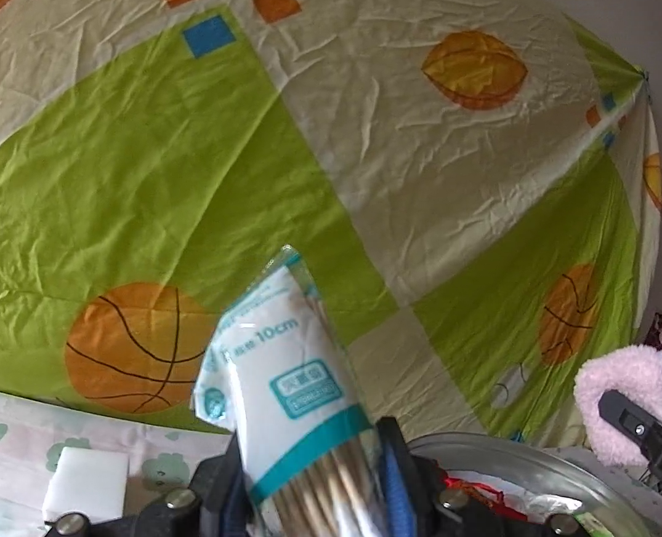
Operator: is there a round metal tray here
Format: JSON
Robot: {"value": true}
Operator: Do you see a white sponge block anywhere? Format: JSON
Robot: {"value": true}
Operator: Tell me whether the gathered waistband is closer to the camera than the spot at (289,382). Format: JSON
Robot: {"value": null}
